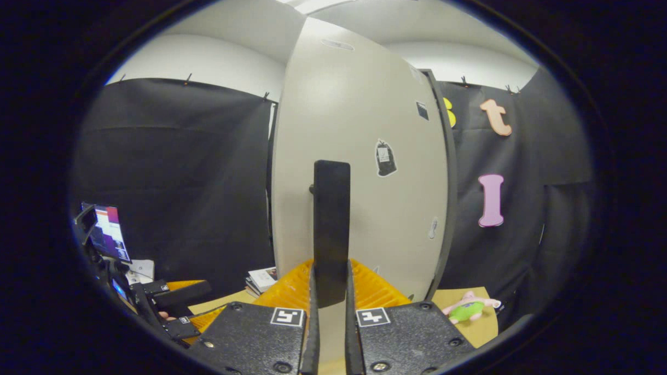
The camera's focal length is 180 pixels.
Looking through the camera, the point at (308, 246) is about 13.9 cm away.
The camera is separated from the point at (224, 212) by 53.8 cm.
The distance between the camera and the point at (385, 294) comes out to 8.0 cm.
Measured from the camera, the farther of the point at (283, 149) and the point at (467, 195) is the point at (467, 195).
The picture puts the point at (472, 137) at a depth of 60.8 cm.
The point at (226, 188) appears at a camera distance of 54.4 cm.
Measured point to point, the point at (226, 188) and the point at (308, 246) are 54.5 cm apart.
